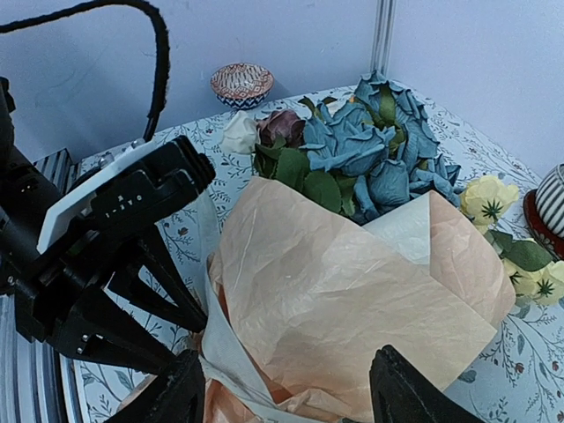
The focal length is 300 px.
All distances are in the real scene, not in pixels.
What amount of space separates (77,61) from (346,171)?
49.8 cm

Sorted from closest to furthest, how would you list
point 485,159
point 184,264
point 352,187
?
point 352,187, point 184,264, point 485,159

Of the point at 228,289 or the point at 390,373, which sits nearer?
the point at 390,373

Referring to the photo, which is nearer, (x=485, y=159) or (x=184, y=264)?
(x=184, y=264)

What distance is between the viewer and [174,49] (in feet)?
1.537

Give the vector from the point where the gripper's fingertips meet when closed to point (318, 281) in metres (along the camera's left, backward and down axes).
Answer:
(-0.019, -0.075, -0.011)

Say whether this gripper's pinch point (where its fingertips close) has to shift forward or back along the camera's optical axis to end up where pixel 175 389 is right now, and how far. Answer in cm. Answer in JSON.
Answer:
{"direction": "back", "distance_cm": 2.3}

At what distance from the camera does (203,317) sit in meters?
0.184

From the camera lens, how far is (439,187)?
0.202 m

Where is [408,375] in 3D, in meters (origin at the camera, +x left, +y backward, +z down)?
(-0.035, -0.070, 0.046)

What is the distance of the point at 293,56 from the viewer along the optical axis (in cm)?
58.0

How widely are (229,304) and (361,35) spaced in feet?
2.177

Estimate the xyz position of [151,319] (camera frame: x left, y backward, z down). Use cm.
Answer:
(12.5, -25.2, 10.4)

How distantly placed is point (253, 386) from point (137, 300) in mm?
99

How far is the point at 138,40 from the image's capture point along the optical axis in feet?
1.398

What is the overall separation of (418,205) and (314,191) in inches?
2.97

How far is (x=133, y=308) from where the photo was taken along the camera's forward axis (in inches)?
10.15

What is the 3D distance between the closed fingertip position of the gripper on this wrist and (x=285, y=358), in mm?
77

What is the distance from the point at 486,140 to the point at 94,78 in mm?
732

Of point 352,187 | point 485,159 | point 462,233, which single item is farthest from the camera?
point 485,159

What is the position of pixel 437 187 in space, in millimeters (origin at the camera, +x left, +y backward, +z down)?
(-114, -202, -16)

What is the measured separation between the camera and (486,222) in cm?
24.4

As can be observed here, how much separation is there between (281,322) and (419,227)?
3.89 inches

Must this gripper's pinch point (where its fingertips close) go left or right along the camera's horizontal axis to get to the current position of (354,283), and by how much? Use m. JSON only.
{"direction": "right", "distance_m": 0.037}

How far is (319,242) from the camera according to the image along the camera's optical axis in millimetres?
173

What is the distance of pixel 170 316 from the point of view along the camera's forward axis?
0.618 ft

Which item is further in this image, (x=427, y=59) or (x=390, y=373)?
(x=427, y=59)
